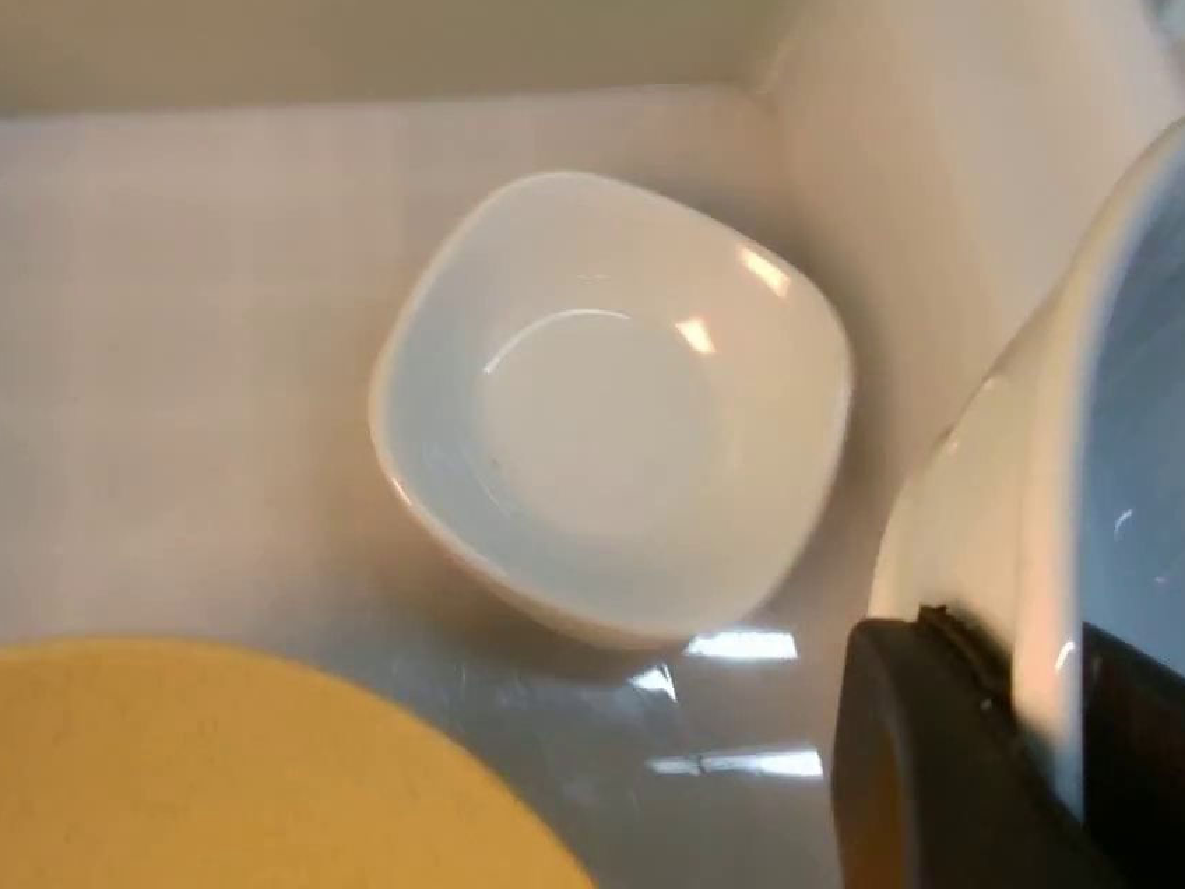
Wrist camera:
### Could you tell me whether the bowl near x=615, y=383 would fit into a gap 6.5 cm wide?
no

